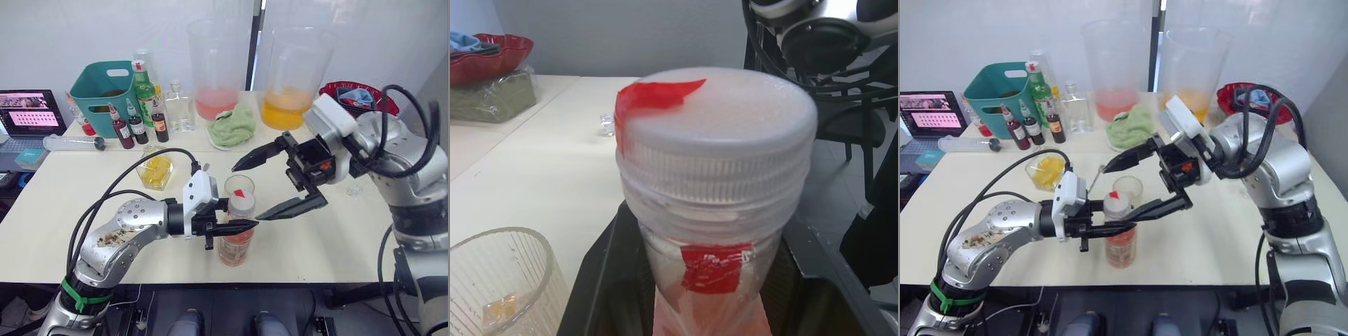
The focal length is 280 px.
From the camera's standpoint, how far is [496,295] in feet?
0.564

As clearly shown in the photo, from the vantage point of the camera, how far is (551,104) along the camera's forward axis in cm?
54.2

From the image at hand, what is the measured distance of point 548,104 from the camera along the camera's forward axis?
542 mm

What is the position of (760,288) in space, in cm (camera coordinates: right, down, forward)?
(2.0, 2.9, 6.6)

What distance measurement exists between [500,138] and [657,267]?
18.29 inches

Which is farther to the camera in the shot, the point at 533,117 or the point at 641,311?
the point at 533,117

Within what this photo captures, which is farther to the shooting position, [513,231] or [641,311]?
[513,231]

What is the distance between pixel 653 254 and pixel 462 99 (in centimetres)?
52.7

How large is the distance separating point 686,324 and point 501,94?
0.523m

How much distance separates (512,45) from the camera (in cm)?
55.1

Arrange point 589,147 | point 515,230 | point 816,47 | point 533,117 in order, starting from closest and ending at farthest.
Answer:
point 515,230 → point 816,47 → point 589,147 → point 533,117

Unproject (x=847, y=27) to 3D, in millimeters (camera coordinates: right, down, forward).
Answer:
(135, -111, 215)

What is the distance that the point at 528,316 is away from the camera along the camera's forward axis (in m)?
0.129

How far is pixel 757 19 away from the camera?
0.796 ft

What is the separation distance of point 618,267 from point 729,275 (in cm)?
2.3

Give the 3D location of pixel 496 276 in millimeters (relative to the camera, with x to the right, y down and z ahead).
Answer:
(-111, 68, 169)

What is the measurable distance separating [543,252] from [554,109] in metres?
0.424

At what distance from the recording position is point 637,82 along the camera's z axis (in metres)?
0.066

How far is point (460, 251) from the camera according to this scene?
0.508ft

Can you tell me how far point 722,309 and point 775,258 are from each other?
1.7cm

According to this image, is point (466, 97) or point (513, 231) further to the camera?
point (466, 97)

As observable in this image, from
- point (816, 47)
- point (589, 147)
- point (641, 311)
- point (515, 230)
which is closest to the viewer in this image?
point (641, 311)

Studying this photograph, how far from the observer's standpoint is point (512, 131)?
1.482 feet
